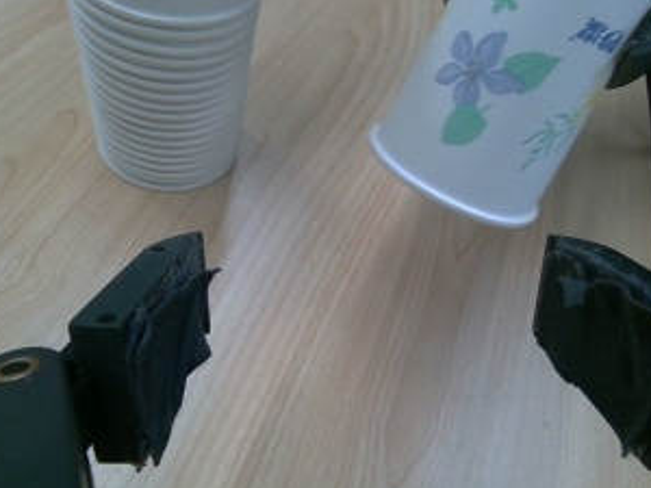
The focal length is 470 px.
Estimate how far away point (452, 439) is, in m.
0.209
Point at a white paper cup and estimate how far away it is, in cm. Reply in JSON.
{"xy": [476, 131], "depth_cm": 14.5}
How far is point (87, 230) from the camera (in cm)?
21.7
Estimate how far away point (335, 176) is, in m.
0.272
